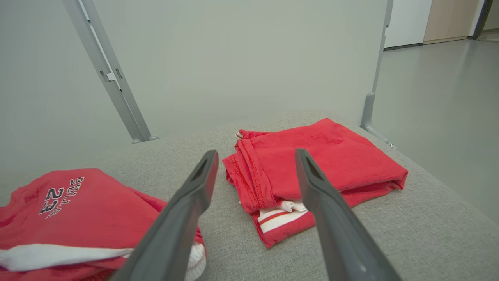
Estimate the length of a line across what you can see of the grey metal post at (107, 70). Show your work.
Real size ≈ 8.1 cm
Edge pixels: (98, 75), (119, 64)
Apparent size = √((119 - 98)² + (75 - 64)²) = 24 px
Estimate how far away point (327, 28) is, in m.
0.679
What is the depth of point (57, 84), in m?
0.622
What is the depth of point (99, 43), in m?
0.592
